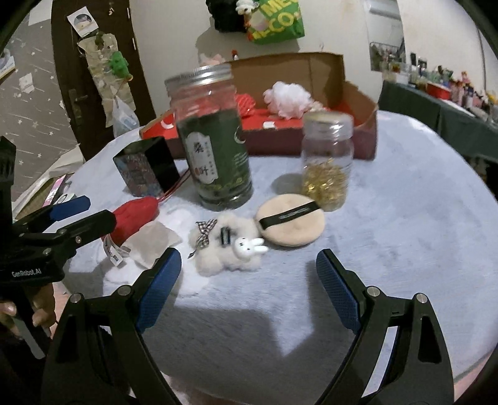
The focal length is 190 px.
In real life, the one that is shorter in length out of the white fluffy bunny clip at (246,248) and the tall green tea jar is the white fluffy bunny clip.
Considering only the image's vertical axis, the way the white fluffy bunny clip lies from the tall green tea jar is down.
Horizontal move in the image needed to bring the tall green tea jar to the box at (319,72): right.
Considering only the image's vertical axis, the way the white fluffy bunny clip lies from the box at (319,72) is down.
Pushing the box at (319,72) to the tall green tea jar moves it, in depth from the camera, closer
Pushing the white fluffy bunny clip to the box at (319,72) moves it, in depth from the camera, farther
